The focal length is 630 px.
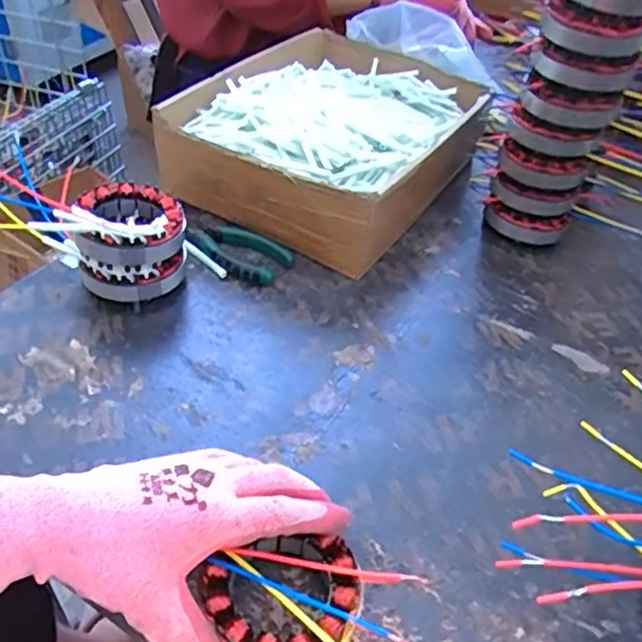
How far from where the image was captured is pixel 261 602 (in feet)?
1.172

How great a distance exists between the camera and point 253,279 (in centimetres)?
55.5

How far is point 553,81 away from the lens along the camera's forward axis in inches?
21.45

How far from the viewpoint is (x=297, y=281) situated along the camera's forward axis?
56.4cm

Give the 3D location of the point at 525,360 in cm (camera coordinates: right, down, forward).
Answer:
(16.9, 3.2, 52.5)

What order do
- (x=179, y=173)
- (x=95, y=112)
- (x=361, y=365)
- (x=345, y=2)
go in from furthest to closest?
(x=95, y=112) > (x=345, y=2) > (x=179, y=173) > (x=361, y=365)

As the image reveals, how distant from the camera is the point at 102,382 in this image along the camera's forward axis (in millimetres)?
461

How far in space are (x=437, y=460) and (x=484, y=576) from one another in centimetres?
8.5

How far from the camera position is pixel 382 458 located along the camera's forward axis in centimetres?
44.0

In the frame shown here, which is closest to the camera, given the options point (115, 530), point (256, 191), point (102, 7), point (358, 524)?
point (115, 530)

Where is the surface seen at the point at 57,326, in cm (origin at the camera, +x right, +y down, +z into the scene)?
(-20.8, 0.4, 50.1)

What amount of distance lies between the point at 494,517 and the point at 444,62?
0.525 meters

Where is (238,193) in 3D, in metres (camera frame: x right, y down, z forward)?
(-0.076, -0.116, 0.578)

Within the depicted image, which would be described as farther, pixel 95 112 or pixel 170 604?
pixel 95 112

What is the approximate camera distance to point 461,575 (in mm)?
383

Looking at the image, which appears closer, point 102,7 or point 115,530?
point 115,530

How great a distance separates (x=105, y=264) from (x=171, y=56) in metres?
0.700

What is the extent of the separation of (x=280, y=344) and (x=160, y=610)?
24.5cm

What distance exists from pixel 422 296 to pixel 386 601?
11.07 inches

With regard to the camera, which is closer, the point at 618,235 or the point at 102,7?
the point at 618,235

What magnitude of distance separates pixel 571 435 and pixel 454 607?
16.7 centimetres

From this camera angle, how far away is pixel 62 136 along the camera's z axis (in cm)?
124.1

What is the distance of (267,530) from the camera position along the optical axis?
0.324 meters
